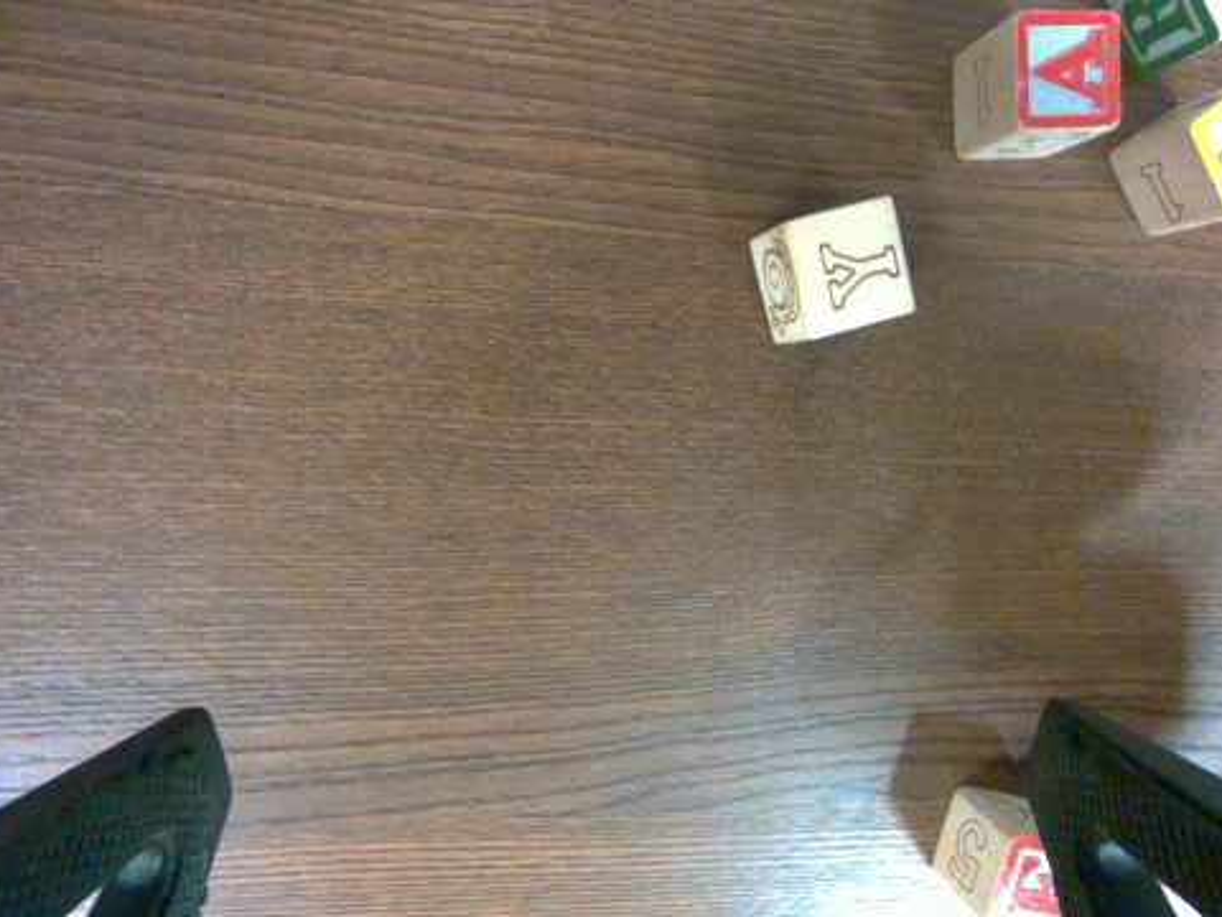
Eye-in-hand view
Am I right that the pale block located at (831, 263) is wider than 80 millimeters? No.
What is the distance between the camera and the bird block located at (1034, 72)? 210 millimeters from the camera.
